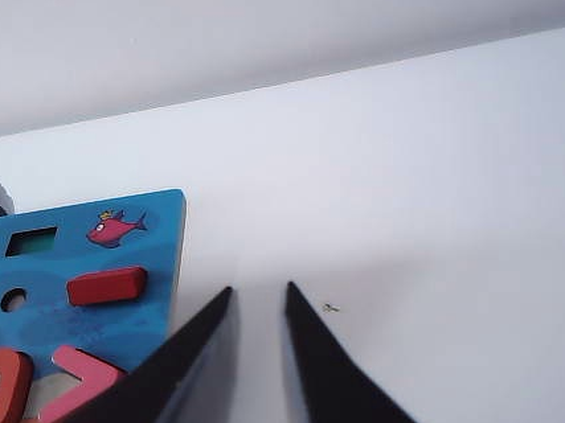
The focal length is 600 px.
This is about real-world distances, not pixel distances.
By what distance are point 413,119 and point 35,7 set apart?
359mm

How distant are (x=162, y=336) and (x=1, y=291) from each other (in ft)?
0.300

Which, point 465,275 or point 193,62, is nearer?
point 465,275

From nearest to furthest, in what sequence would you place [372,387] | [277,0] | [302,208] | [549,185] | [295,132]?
[372,387] < [549,185] < [302,208] < [295,132] < [277,0]

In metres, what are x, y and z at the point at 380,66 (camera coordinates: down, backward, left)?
(-0.126, -0.517, -0.085)

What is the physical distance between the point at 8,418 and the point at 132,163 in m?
0.276

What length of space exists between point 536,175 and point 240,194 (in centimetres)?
18.7

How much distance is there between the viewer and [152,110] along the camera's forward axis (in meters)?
0.575

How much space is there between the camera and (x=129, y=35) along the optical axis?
0.556m

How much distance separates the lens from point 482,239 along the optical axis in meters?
0.308

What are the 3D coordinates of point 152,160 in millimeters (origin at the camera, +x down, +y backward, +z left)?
(-41, -487, 105)

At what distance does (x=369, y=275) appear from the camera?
31.0 cm

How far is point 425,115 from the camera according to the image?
42.6cm

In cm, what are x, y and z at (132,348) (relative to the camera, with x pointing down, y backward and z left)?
(5.7, -25.5, 6.2)

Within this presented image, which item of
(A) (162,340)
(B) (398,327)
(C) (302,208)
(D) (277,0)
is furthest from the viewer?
(D) (277,0)

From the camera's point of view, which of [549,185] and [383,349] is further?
[549,185]

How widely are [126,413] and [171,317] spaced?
0.578 ft

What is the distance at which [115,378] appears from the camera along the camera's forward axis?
24.0cm

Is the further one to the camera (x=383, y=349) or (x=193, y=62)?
(x=193, y=62)

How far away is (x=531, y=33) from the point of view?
0.488 metres

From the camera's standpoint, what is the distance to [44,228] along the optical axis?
31.0cm

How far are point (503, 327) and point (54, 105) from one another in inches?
19.80

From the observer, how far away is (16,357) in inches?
10.14
